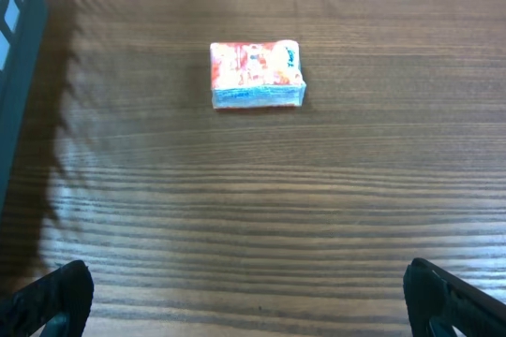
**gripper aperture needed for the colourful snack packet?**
I'd estimate 5 cm.

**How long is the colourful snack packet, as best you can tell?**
My estimate is 7 cm.

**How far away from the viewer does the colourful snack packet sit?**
Somewhere near 24 cm.

